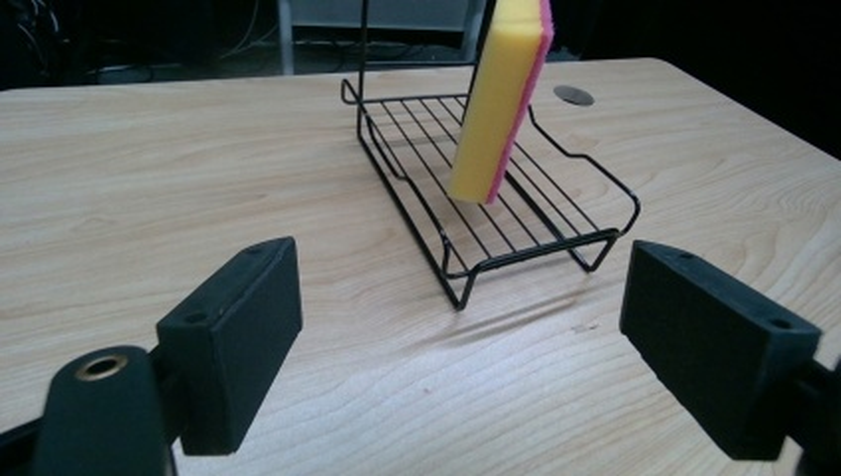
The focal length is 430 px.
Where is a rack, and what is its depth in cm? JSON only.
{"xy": [477, 238], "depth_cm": 30.8}
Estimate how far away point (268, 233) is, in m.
0.282
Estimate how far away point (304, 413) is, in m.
0.206
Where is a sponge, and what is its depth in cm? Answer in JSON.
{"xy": [520, 30], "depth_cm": 20.8}
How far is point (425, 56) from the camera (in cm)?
208.1
